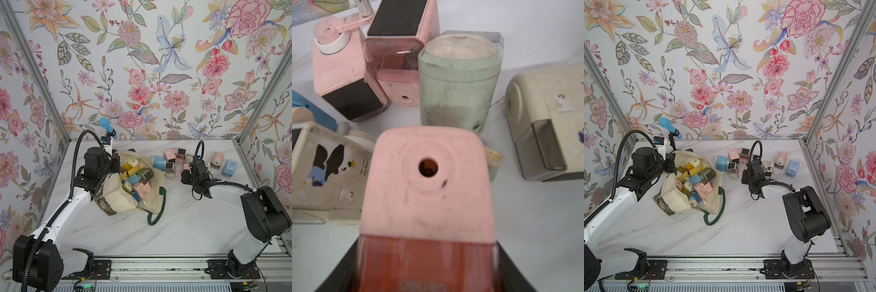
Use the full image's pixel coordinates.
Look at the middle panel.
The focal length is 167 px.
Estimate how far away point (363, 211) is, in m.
0.067
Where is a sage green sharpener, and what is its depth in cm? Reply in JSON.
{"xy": [457, 85], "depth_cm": 10.5}
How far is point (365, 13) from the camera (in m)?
0.147
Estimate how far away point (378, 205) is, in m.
0.066
